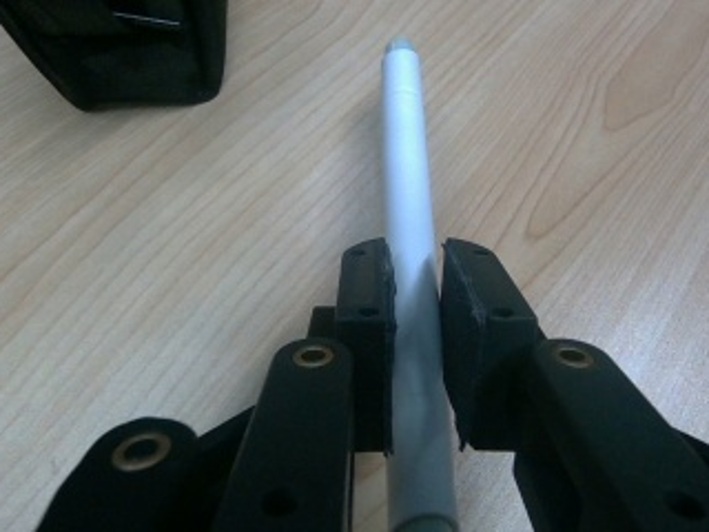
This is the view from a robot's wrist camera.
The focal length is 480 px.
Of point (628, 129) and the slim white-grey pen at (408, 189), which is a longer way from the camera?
point (628, 129)
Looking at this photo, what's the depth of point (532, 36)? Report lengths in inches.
7.7 inches.
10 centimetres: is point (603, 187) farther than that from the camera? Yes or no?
yes
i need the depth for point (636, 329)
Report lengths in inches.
Point (636, 329) sits about 5.4 inches away.
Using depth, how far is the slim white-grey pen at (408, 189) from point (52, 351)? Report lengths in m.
Roughly 0.110 metres in a straight line.
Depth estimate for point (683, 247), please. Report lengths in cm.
Depth: 15.0 centimetres.
